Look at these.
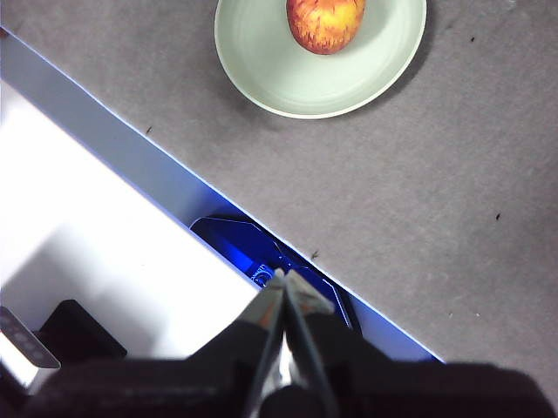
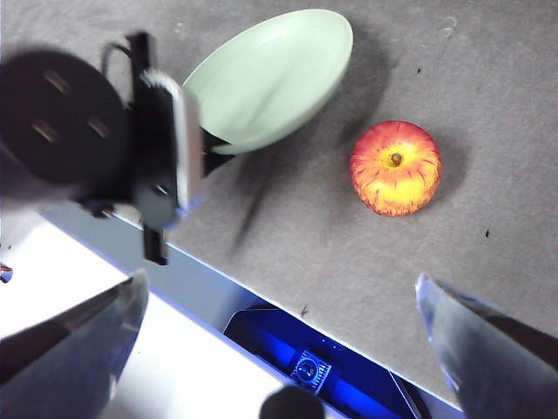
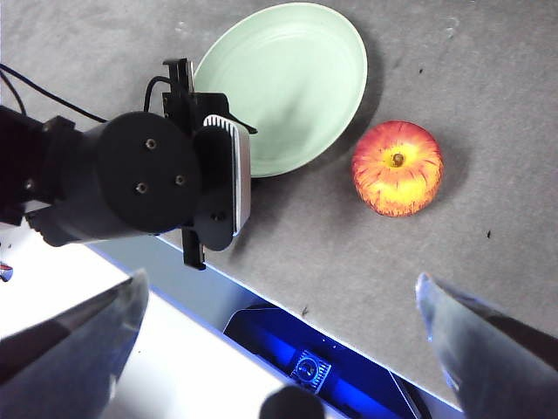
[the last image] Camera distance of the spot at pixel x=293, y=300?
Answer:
35.1 centimetres
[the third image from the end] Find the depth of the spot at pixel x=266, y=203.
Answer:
38.4 centimetres
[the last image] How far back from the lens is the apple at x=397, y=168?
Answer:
28.8 centimetres
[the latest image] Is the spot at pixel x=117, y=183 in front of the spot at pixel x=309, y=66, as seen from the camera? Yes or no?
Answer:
yes
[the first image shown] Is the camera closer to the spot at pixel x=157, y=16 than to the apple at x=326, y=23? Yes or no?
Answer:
no
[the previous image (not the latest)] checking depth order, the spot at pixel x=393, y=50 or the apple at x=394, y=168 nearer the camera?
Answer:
the apple at x=394, y=168
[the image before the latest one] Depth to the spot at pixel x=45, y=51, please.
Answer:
17.7 centimetres
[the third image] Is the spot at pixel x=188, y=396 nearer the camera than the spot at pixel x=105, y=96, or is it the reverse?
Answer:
the spot at pixel x=188, y=396
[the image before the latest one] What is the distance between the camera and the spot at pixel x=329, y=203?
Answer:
36.7 centimetres
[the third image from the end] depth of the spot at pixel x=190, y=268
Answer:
38.5 centimetres
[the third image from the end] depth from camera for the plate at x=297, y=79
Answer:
39.3 centimetres
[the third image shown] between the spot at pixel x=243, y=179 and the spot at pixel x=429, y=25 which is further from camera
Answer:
the spot at pixel x=429, y=25
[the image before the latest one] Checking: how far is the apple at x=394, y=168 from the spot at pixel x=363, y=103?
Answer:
12.1 centimetres
